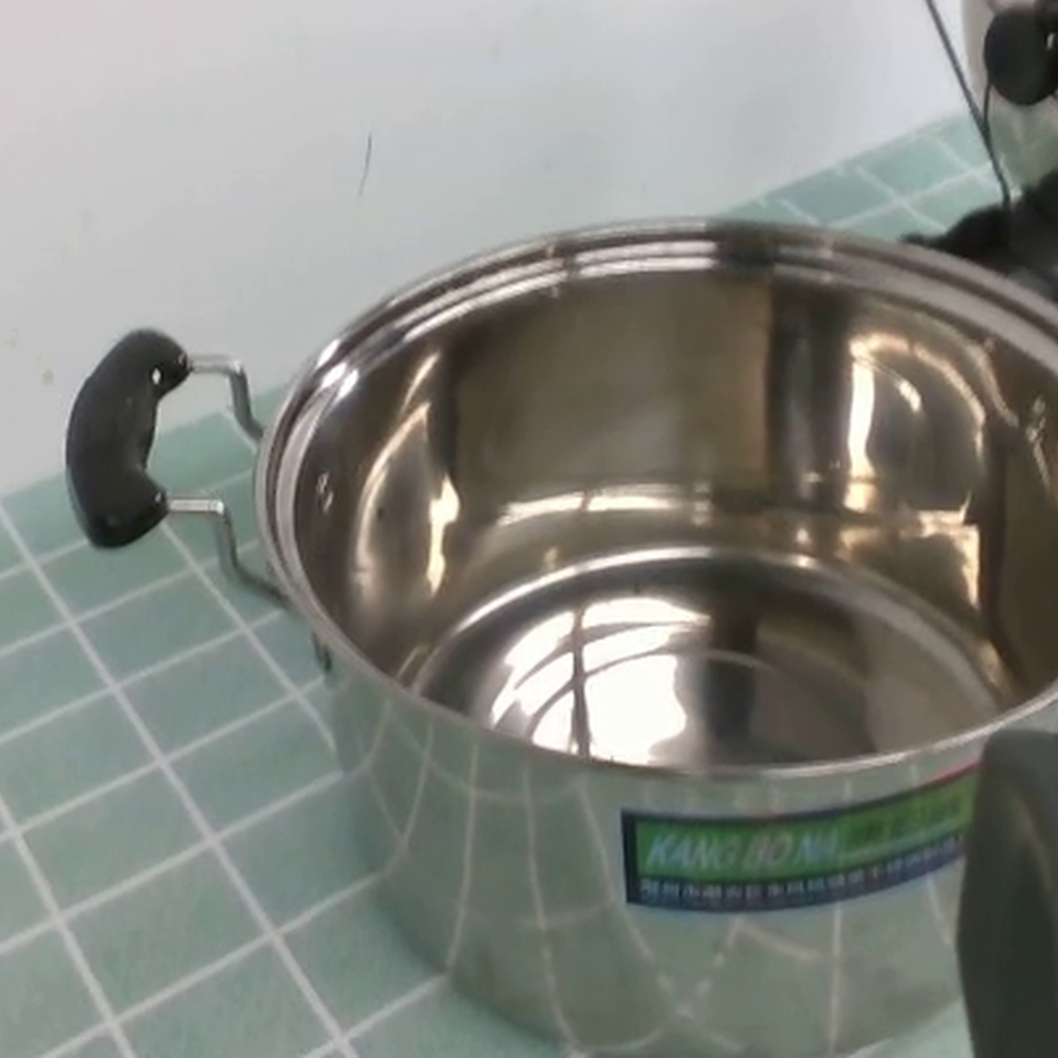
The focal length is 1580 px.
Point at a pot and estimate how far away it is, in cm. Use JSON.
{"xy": [680, 538], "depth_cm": 54.0}
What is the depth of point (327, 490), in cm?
45.5
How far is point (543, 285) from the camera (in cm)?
50.0
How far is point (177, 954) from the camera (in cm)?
46.2
